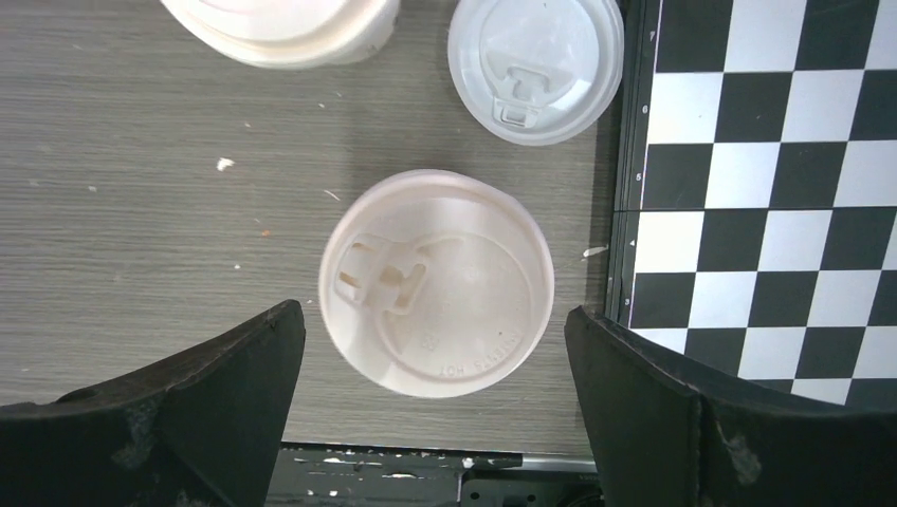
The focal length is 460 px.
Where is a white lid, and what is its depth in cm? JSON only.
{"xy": [533, 48], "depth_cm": 24.1}
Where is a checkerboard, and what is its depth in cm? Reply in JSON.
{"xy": [755, 235], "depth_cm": 25.7}
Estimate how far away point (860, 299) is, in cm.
26.8
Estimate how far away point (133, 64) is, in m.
0.253
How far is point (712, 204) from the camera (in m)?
0.253
